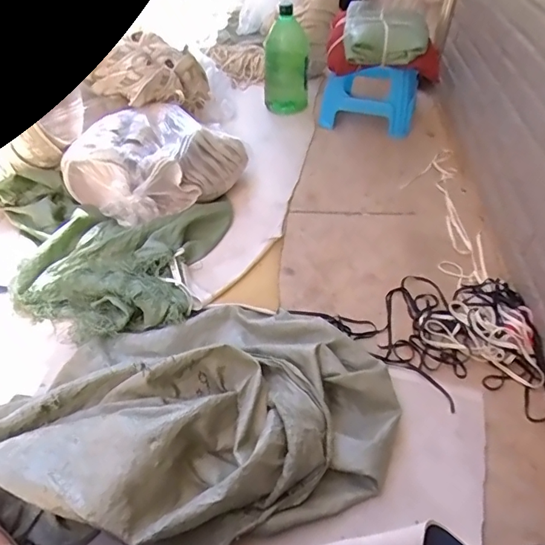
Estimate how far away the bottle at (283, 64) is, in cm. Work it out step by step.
Opposite edges: (286, 0), (286, 114)
Actual size ≈ 40.6 cm
Apparent size = 114 − 0 = 114 px
Focal length ≈ 470 px
Depth = focal length × actual size / apparent size = 470 × 40.6 / 114 = 167.4 cm
